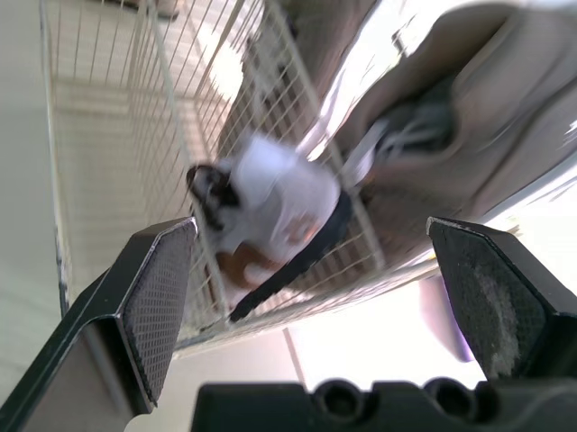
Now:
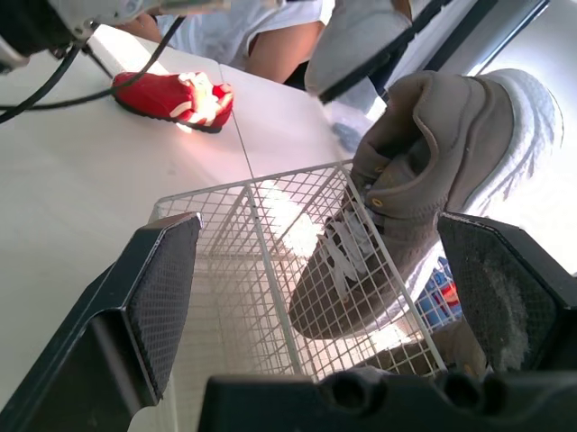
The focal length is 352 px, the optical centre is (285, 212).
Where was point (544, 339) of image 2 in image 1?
on the gripper
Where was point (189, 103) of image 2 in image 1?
out of view
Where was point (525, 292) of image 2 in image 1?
on the gripper
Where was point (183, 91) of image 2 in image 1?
out of view
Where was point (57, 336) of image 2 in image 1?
on the gripper
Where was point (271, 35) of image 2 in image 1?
out of view
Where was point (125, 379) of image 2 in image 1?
on the gripper
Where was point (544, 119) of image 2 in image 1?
out of view
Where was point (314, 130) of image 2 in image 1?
out of view
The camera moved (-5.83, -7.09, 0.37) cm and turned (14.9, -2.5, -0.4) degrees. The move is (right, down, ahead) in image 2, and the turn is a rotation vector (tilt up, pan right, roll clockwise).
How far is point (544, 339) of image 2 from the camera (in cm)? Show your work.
Same point in image 1: it moves with the camera, so can't triangulate
Depth by eye ≈ 6.0 cm
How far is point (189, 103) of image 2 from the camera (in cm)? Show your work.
Same point in image 1: out of view, so can't triangulate
Depth by eye ≈ 47.8 cm
